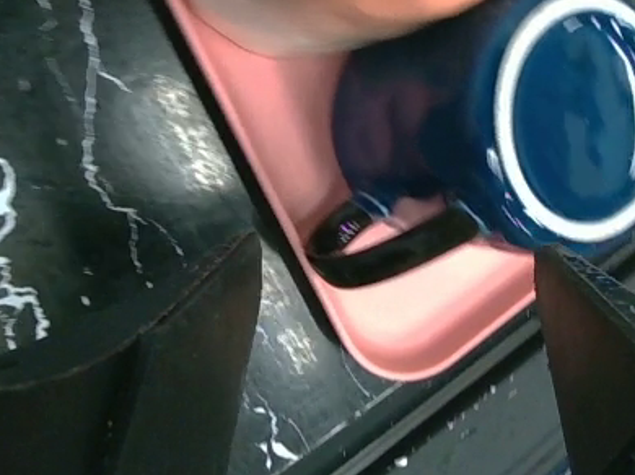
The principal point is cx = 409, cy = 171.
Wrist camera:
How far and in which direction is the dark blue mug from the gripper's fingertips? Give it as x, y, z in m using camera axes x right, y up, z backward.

0.032, 0.036, -0.019

